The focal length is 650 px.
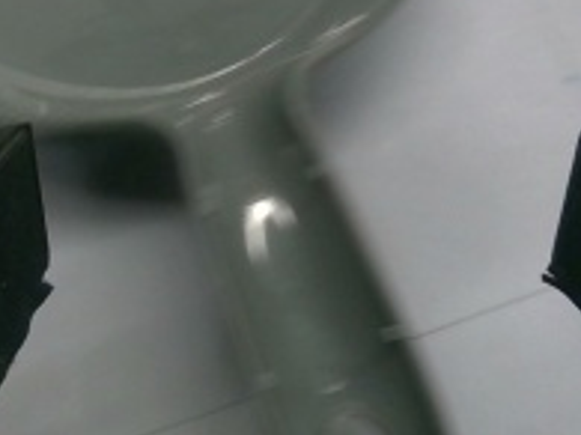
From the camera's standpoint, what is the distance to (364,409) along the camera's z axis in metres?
0.14

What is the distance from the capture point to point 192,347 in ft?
0.48

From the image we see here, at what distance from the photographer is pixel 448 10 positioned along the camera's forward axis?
7.02 inches

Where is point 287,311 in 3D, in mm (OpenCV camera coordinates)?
(-1, 21, 145)

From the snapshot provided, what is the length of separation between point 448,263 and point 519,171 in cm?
3.1

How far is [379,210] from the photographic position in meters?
0.16

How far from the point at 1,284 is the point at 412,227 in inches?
3.92

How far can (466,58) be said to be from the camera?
0.570 feet

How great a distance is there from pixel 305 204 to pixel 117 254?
46 millimetres

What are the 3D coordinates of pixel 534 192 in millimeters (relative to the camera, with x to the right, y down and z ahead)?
(60, -6, 162)

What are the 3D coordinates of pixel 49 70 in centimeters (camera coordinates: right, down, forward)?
(-6.3, -3.8, 16.5)

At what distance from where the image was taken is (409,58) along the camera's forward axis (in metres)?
0.17

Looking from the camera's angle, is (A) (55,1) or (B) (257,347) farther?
(A) (55,1)

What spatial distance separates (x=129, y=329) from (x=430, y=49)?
10.6 cm

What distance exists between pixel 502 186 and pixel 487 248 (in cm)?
1.7

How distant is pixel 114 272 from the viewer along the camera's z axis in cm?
14.9

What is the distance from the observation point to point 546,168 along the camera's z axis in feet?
0.54

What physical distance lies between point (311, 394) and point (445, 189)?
6.0 cm

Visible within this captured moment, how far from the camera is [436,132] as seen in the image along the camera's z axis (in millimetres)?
165

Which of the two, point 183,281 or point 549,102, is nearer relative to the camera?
point 183,281

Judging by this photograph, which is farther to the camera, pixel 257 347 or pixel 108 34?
pixel 108 34
